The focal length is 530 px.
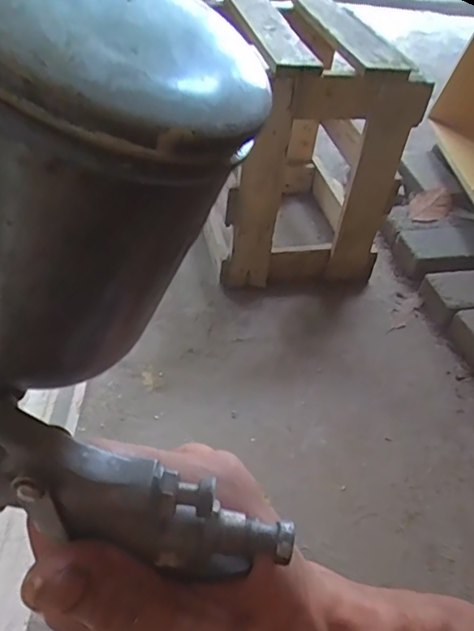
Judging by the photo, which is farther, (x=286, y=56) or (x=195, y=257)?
(x=195, y=257)

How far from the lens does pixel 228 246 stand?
39.01 inches

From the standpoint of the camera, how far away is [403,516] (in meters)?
0.748

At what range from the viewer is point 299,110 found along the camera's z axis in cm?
81.5

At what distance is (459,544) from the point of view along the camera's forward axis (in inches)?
28.63

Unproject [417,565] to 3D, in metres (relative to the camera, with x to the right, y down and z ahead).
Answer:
(0.237, 0.328, 0.702)

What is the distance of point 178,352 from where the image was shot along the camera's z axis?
3.053ft

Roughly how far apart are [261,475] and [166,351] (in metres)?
0.283

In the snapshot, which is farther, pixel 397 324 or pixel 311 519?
pixel 397 324

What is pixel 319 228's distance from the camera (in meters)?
1.287

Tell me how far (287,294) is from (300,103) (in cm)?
39.0

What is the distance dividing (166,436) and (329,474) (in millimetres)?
247

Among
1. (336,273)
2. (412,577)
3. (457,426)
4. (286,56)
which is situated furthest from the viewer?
(336,273)

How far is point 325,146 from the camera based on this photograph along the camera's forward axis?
138.6 centimetres

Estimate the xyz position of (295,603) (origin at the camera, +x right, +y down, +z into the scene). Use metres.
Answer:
(0.021, 0.104, 0.193)

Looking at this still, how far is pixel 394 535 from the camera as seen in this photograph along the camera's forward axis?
0.729 m

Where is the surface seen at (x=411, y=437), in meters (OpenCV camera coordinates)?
(0.279, 0.195, 0.851)

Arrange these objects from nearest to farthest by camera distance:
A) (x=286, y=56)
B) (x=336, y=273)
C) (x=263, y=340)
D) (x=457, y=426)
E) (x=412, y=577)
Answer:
(x=412, y=577), (x=286, y=56), (x=457, y=426), (x=263, y=340), (x=336, y=273)

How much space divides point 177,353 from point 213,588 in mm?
757

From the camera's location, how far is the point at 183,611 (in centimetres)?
17.0

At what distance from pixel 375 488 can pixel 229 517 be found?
0.662m

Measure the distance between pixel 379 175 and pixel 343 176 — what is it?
0.490 m

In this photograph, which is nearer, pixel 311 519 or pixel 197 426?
pixel 311 519
